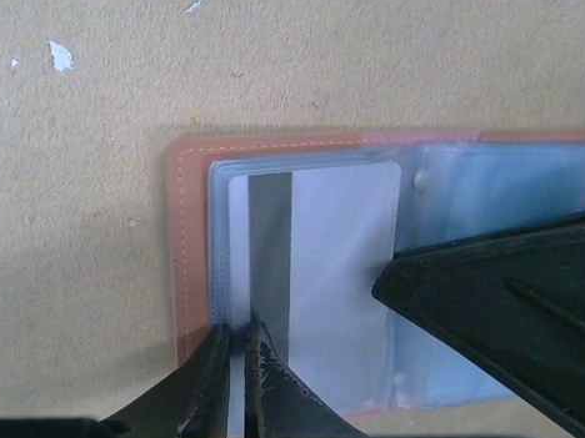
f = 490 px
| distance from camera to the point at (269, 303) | 0.149m |
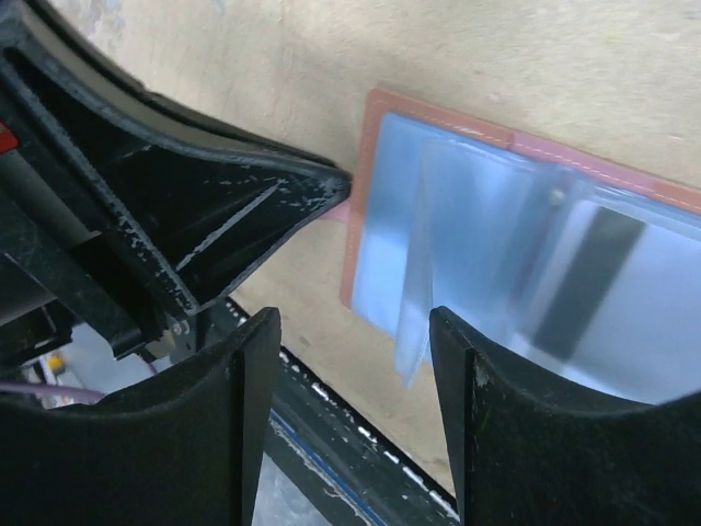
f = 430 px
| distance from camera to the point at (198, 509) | 0.077m |
